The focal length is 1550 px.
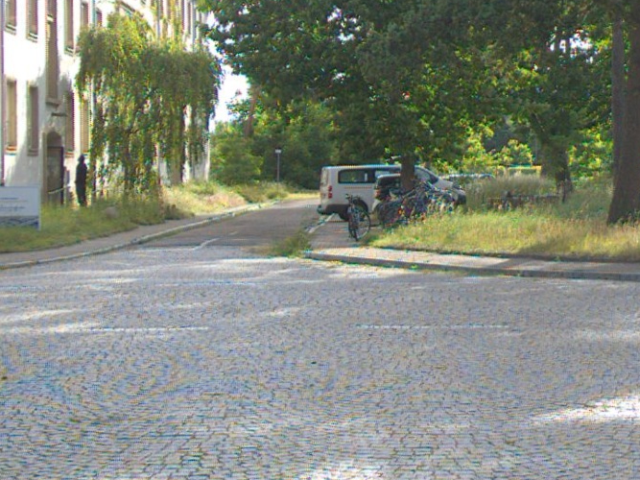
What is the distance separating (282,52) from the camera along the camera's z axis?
4548 cm

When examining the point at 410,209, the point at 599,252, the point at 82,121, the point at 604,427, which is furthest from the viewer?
the point at 82,121

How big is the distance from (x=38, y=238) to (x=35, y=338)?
20767 mm

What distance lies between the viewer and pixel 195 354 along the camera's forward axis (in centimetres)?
1355

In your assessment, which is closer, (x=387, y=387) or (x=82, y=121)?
(x=387, y=387)

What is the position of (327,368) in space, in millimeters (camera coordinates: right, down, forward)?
(65, 967, 12489)

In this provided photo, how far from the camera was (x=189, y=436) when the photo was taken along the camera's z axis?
9.31m

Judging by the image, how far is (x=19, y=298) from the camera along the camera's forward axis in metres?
20.6

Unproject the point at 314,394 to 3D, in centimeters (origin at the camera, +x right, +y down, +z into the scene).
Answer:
(-3, 102, 1095)

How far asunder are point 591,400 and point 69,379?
13.5 feet

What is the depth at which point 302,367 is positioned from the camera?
493 inches

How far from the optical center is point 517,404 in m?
10.3

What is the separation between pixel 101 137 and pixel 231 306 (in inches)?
1534

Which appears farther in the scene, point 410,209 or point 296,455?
point 410,209

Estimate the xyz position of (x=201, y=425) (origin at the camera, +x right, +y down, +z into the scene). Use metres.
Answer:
(-0.71, 1.06, 9.59)

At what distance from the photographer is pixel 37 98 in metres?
51.7

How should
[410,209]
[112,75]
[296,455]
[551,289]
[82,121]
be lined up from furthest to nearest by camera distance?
[82,121] → [112,75] → [410,209] → [551,289] → [296,455]

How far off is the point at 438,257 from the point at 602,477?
791 inches

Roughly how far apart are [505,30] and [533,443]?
2117 centimetres

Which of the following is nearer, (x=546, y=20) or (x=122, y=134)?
(x=546, y=20)

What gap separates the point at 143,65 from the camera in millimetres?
55727

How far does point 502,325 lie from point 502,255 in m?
12.0

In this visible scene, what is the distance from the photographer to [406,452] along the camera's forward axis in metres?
8.62
